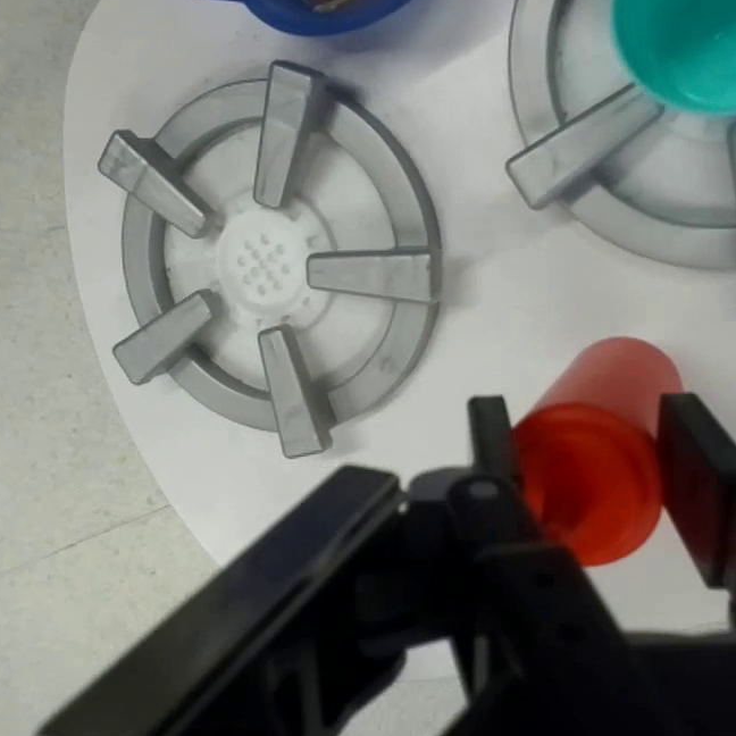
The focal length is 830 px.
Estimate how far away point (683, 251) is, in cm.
26.0
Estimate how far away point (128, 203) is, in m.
0.324
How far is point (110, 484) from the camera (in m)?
0.951
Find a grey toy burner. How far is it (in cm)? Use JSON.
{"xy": [307, 245], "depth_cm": 30.1}
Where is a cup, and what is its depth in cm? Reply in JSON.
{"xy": [726, 22], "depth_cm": 23.5}
